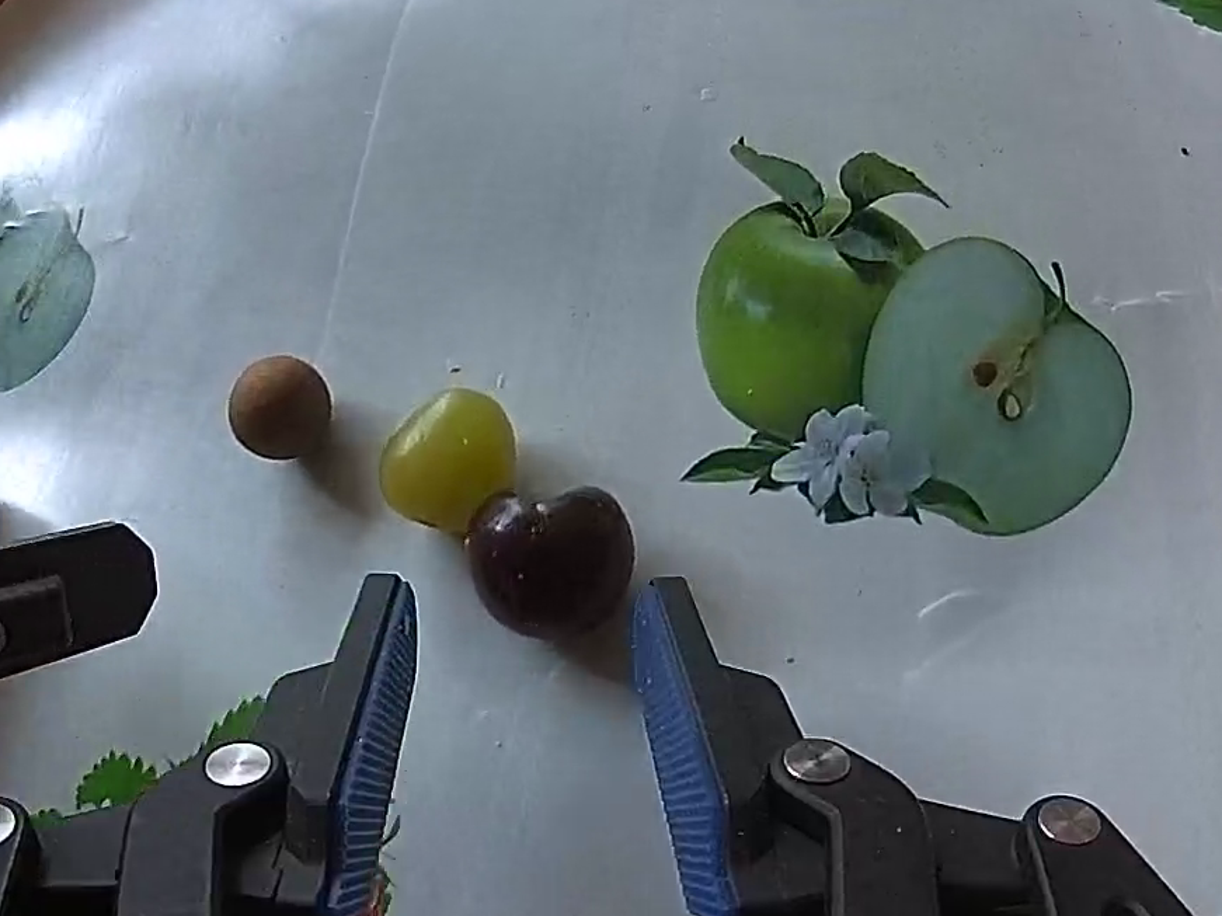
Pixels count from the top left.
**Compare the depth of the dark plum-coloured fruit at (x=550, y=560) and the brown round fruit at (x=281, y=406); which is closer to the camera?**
the dark plum-coloured fruit

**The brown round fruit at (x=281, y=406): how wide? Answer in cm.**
2.2 centimetres

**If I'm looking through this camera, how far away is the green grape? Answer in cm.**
15.2 centimetres

